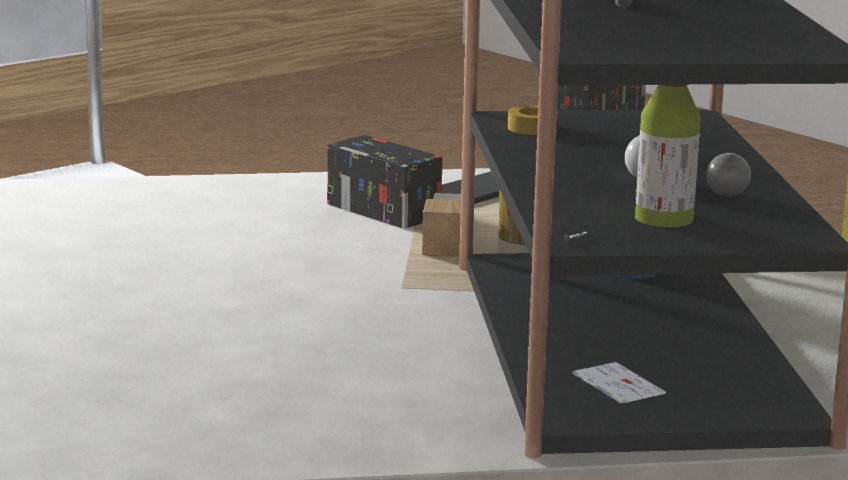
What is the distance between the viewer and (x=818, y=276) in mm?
2116

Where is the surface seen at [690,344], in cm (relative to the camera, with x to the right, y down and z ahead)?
(27.5, 10.8, 185.6)

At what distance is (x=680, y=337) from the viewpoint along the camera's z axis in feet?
6.149

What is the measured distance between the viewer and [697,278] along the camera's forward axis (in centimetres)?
204.7

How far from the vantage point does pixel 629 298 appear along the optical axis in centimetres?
198.1

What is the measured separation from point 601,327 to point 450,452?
317 millimetres

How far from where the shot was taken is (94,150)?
11.573 feet

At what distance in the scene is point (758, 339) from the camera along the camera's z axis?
1.873m

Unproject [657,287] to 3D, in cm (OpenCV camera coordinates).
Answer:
(26.2, 5.3, 201.6)

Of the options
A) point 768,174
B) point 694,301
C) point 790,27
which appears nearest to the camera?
point 790,27

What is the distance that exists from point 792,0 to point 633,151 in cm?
390.9

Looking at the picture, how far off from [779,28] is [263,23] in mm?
4553

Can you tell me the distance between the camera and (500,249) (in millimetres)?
2179

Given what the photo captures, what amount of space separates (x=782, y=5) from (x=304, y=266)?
65.0cm

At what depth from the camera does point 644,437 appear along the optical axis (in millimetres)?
1649

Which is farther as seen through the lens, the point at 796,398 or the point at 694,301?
the point at 694,301

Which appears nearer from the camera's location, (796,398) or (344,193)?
(796,398)
